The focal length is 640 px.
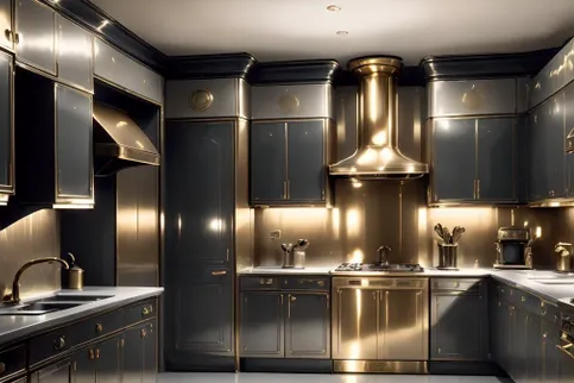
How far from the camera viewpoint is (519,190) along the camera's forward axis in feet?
19.4

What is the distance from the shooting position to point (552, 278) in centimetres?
499

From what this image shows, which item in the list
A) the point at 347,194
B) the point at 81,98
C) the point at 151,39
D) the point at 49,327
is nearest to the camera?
the point at 49,327

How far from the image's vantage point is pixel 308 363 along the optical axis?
585 centimetres

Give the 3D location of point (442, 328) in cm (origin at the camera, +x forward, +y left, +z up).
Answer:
(568, -140, -123)

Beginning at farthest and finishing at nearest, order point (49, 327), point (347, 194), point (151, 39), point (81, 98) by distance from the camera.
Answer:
point (347, 194) > point (151, 39) > point (81, 98) > point (49, 327)

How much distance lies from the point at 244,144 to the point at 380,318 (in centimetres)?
206

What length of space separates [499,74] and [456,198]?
1196mm

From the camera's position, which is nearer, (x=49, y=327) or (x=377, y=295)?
(x=49, y=327)

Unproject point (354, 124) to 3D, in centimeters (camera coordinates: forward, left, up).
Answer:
(651, -68, 67)

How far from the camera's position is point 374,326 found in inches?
227

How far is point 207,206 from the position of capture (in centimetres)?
600

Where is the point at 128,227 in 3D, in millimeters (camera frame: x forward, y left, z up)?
(5311, 1290, -299)

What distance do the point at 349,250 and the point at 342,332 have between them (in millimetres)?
966

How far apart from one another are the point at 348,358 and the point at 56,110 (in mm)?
3345

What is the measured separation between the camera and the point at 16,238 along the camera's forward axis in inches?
161

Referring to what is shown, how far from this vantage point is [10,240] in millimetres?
4024

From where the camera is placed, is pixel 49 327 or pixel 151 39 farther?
pixel 151 39

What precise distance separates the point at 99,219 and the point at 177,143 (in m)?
1.31

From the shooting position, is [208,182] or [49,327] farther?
[208,182]

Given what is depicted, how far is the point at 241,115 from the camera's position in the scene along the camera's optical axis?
6064 millimetres

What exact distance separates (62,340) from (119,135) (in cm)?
189

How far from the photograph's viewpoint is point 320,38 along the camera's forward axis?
17.6ft
